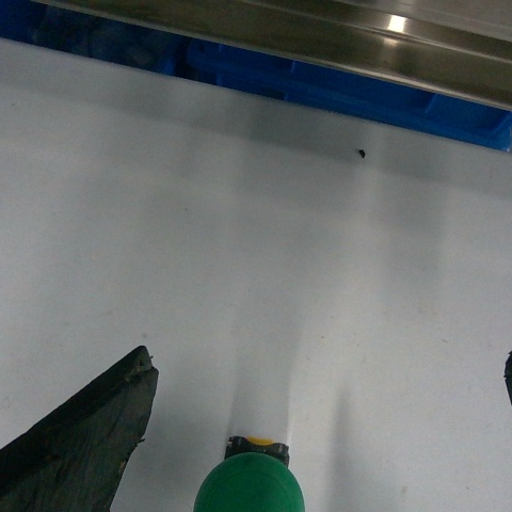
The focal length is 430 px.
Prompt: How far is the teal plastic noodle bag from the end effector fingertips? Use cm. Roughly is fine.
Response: No teal plastic noodle bag in view, so I can't say.

